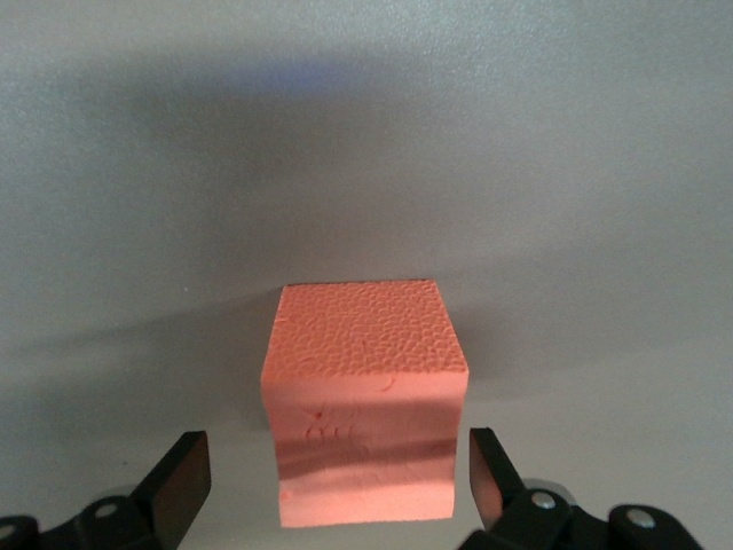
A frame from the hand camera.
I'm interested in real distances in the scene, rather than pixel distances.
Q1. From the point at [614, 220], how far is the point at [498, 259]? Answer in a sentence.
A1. Going straight from the point at [614, 220] to the point at [498, 259] covers 4.8 centimetres.

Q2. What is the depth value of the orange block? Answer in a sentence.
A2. From the lens, the orange block is about 12.5 centimetres away.

